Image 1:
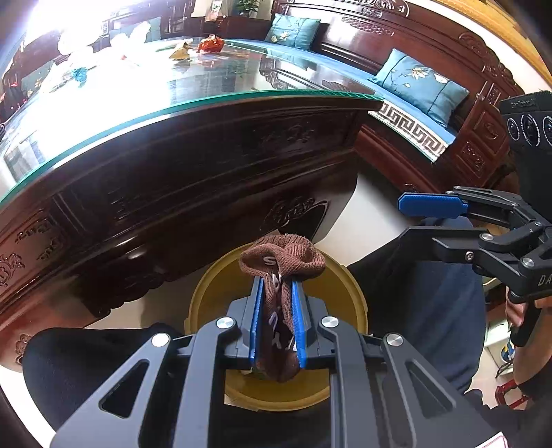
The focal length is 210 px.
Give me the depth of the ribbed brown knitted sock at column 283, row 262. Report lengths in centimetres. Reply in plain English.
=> I'd estimate 11.4 centimetres.
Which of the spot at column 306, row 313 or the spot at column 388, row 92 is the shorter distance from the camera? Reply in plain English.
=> Should be the spot at column 306, row 313.
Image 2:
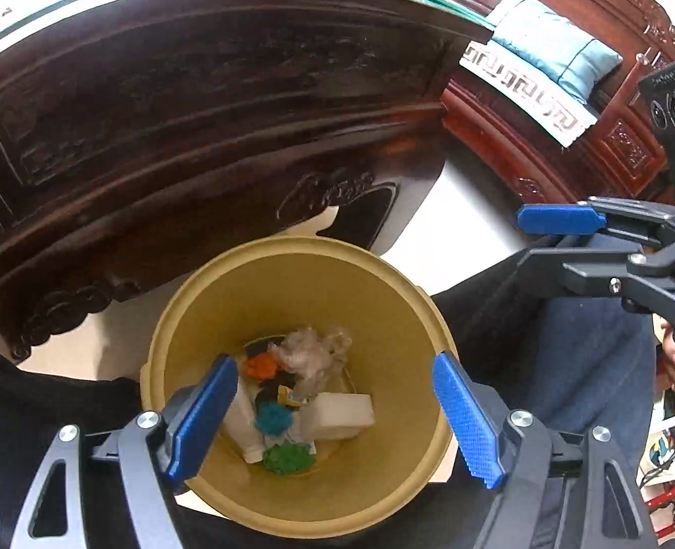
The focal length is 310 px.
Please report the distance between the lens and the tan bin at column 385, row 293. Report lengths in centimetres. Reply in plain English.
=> I'd estimate 33.6 centimetres.
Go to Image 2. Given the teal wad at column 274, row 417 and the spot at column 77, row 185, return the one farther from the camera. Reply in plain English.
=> The teal wad at column 274, row 417 is deeper.
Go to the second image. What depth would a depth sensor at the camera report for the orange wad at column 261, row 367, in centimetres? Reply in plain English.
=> It's roughly 45.1 centimetres from the lens.
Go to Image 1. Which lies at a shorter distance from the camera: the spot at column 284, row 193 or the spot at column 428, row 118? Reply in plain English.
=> I'd say the spot at column 284, row 193.
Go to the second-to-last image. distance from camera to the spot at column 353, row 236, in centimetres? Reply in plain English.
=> The depth is 74.9 centimetres.
